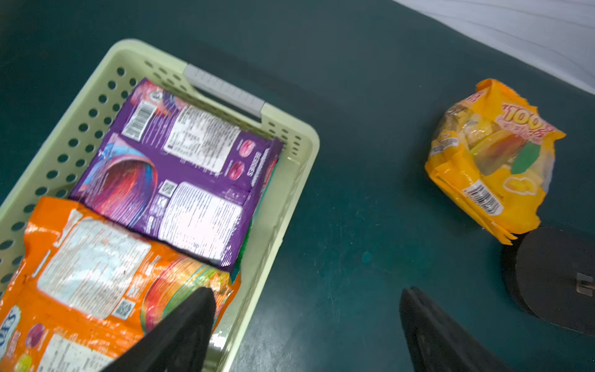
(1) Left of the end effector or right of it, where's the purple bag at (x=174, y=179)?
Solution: I'm going with left.
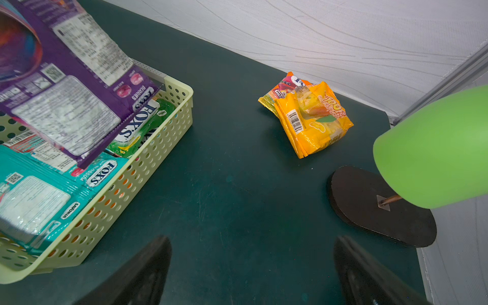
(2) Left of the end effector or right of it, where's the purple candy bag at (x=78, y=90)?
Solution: I'm going with left.
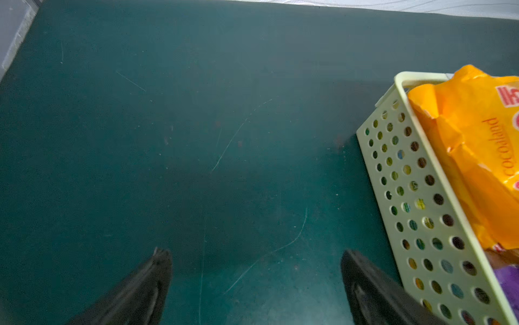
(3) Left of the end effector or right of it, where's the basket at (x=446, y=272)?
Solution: I'm going with right.
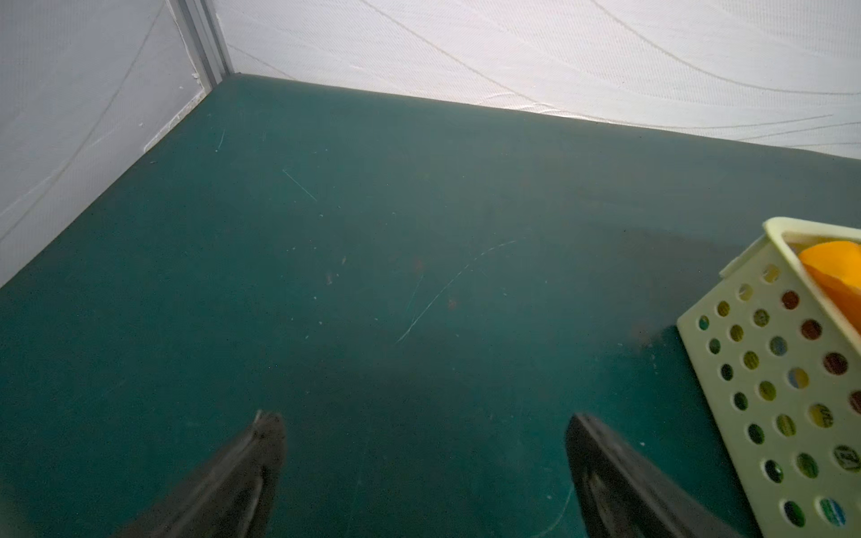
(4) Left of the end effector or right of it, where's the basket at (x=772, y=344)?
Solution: I'm going with right.
